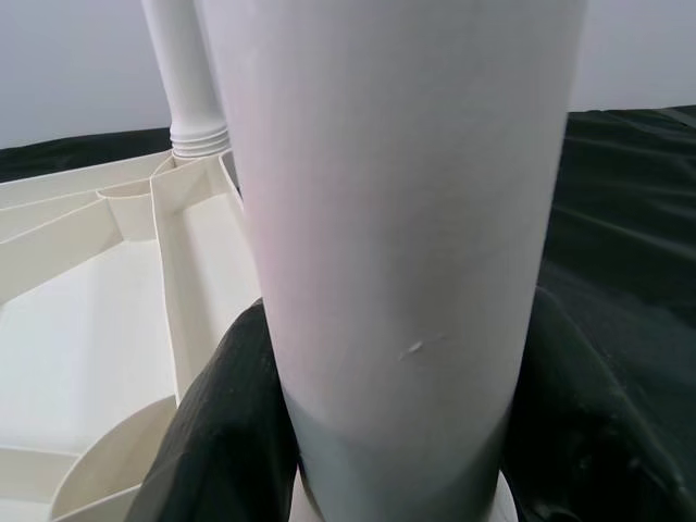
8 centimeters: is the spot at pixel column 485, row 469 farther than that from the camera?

no

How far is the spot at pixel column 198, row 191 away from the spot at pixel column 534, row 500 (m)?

Approximately 0.339 meters.

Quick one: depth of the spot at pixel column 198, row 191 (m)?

Roughly 0.354 meters from the viewpoint.

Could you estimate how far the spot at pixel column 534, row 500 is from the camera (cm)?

The camera is 6.0 centimeters from the spot at pixel column 534, row 500.

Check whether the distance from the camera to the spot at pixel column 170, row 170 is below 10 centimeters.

no

